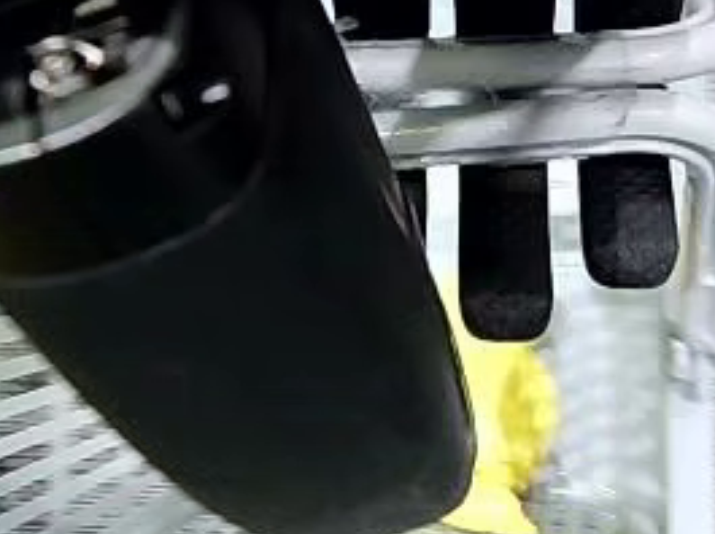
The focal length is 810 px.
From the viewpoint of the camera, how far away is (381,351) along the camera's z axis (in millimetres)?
82

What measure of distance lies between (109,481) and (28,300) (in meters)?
0.357

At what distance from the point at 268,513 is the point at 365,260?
38mm

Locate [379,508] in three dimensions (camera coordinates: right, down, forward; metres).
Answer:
(0.003, 0.029, 0.103)

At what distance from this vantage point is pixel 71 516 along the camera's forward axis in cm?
39.3

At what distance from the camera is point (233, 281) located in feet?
0.220

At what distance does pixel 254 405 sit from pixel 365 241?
0.019m

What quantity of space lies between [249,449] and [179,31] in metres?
0.044

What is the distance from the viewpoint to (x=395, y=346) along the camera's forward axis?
83 mm

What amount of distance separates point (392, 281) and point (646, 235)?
6.4 centimetres

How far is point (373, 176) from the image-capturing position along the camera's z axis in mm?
74

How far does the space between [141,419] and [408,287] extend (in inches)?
1.08

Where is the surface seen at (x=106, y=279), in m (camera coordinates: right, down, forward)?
(-0.019, 0.001, 0.064)

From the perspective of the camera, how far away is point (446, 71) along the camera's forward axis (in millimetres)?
108

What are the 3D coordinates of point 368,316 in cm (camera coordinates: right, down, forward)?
(0.1, 0.5, 7.8)

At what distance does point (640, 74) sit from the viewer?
0.341ft

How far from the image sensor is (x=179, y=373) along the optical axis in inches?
2.85

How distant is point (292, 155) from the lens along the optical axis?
0.065 m
